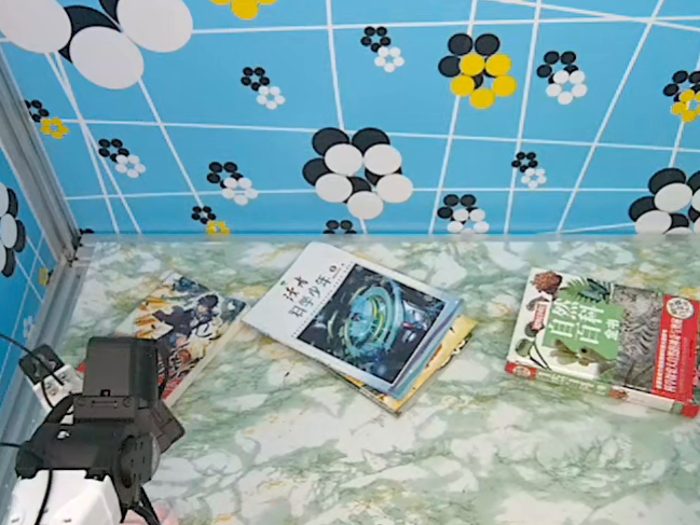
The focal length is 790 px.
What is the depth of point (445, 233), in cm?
126.3
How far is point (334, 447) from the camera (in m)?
1.00
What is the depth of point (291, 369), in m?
1.07
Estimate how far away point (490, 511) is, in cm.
94.3
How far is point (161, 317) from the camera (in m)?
1.12
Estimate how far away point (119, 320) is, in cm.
112.4
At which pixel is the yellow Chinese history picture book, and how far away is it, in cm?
(395, 402), 102.8 cm
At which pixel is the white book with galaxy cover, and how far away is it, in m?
(378, 327), 1.100 m
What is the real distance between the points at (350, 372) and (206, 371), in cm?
19.5
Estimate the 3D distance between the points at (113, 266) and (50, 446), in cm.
66.1
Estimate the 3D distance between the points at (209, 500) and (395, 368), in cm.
28.8
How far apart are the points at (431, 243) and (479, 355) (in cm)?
23.0
